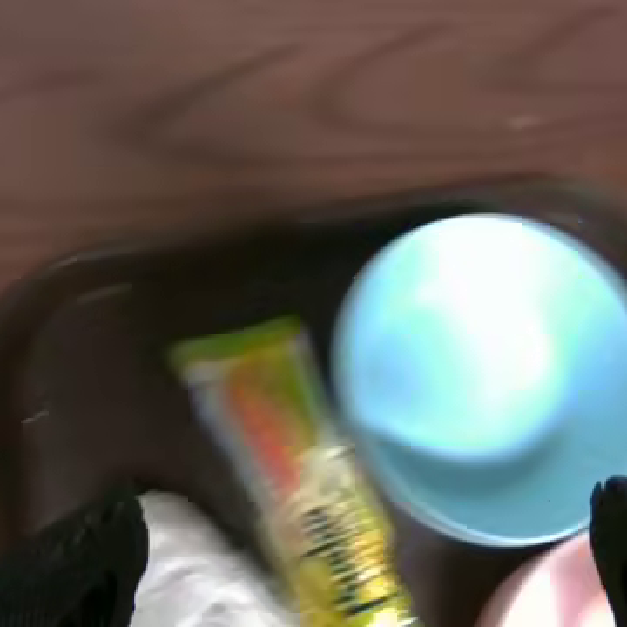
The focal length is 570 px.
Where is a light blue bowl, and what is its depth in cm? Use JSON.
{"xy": [500, 364], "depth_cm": 25.0}
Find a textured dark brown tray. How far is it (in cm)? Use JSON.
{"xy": [82, 408], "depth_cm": 21.6}
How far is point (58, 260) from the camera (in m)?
0.23
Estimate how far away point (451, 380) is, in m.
0.24
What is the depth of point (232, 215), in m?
0.26
